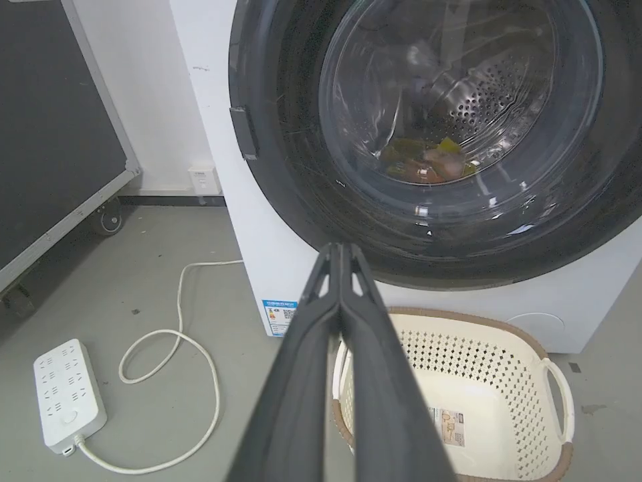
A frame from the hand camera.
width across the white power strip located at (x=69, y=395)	11 cm
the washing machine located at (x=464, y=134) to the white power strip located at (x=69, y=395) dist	83 cm
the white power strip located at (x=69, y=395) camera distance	61 cm
